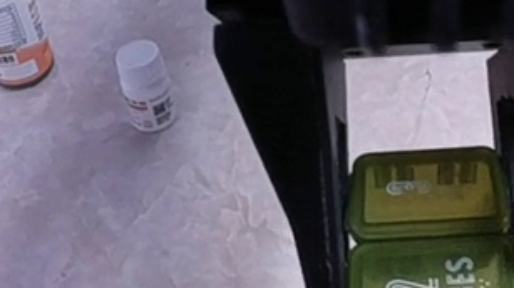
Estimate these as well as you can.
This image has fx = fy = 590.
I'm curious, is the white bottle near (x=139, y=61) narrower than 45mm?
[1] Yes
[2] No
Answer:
1
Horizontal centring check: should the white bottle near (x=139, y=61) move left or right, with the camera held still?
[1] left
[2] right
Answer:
2
